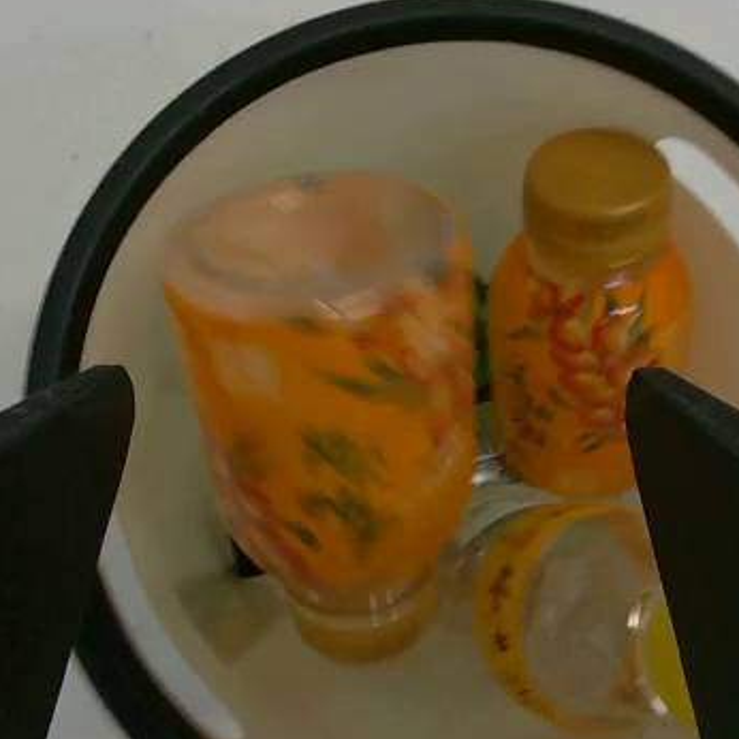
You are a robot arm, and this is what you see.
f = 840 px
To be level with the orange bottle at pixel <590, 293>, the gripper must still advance 6.1 cm.
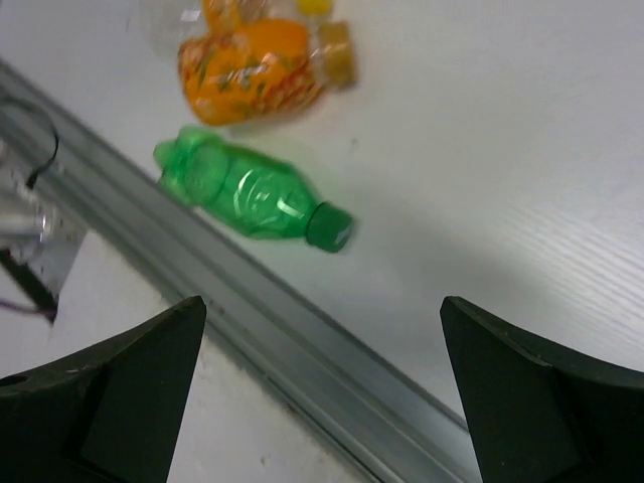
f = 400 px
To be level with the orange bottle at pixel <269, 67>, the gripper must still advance 17.1 cm.
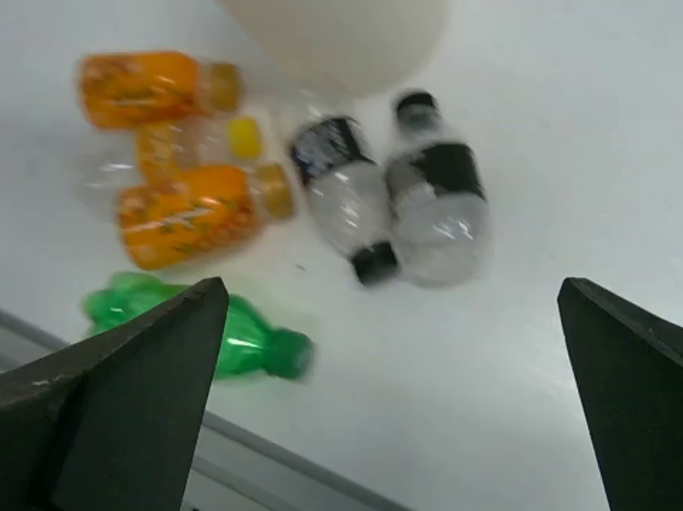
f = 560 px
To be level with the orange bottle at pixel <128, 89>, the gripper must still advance 26.9 cm.
